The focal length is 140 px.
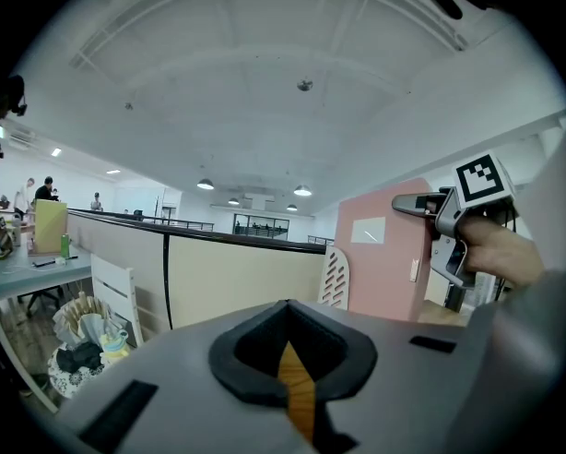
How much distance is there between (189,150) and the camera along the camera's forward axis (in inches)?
141.04

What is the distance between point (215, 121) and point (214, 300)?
369.7 cm

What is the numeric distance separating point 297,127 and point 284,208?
167.85 inches

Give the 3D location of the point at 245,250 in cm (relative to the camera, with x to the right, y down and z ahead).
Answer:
(-14.7, 9.3, 53.5)

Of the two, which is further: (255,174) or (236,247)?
(255,174)

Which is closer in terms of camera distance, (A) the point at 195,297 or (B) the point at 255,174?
(A) the point at 195,297

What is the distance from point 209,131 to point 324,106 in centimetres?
274.4

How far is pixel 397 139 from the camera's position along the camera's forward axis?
168.7 centimetres

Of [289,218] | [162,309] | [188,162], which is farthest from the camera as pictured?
[289,218]

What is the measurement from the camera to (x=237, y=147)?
355.7 centimetres

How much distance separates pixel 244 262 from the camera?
534mm

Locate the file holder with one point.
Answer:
(335,278)

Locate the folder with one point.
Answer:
[383, 259]

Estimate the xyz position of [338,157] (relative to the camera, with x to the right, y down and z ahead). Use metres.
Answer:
(1.573, -1.979, 3.563)

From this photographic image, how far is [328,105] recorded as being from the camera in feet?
6.828

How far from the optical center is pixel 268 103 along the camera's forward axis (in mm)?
2206

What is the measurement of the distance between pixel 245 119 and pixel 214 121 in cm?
76.5

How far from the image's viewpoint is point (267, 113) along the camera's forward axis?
2.434 metres

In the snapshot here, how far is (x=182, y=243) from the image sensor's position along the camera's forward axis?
1.695 ft
